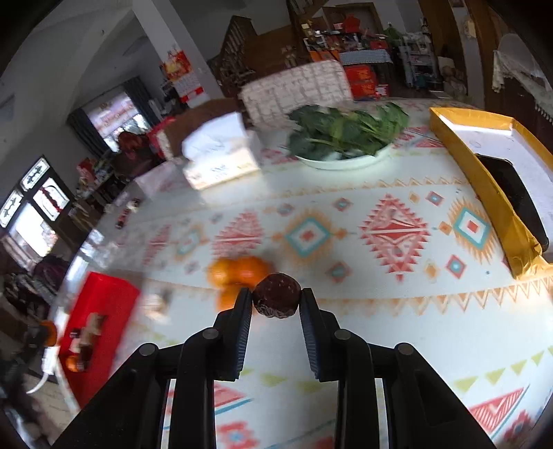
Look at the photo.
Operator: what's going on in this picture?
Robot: A black gripper is holding a small dark brown wrinkled item over a table with a patterned cloth, with leafy greens, a tissue box, orange fruit and a red tray around it.
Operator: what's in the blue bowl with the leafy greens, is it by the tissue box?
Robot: The leafy greens are near the tissue box, but they're on a white dish, not in a blue bowl.
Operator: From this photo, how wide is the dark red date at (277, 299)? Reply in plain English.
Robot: About 26mm across.
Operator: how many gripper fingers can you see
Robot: two pairs, so four
